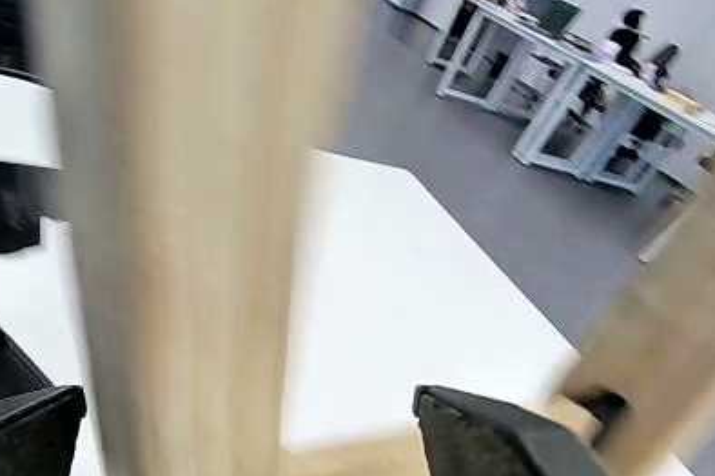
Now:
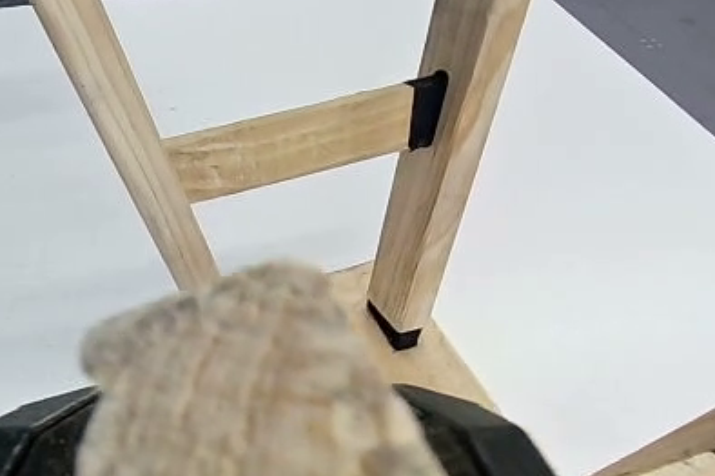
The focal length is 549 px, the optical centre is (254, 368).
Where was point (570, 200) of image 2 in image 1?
hidden
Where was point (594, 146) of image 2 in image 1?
[522, 369]
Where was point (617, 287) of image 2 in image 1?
out of view
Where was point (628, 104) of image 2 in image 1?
[539, 331]
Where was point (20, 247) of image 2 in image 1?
out of view
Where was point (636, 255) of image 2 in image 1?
out of view
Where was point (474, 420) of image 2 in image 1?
on the gripper
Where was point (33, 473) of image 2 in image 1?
on the gripper
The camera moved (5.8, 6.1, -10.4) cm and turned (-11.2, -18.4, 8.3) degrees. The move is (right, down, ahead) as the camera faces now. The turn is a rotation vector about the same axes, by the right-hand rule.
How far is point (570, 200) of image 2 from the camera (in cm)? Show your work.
Match in image 1: hidden, so can't triangulate
Depth by eye: about 40.0 cm
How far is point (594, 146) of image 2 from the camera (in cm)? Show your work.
Match in image 1: (522, 369)
Lens distortion: small
With the camera's turn undone = (522, 369) rotated by (11.2, 18.4, -8.3) degrees = (793, 179)
Shift in x = 793 - 594 = 199 px
Pixels from centre = 793 - 254 = 539 px
Depth = (focal length * move right - pixels from centre * move ahead) / shift = (549 * 5.8 - 539 * (-10.4)) / 199 = (3184.2 - (-5605.6)) / 199 = 8789.8 / 199 = 44.2 cm
